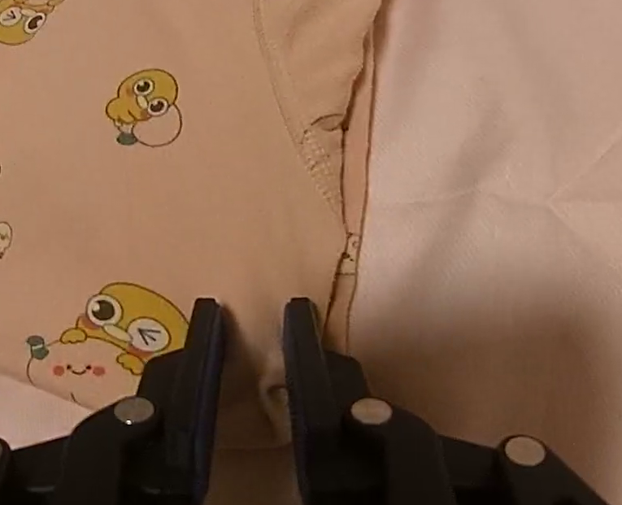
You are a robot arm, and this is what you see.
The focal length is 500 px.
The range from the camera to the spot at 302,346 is 9.9 centimeters.
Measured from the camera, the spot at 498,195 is 12.1 centimeters away.
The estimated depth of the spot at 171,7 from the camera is 15.0 centimeters.
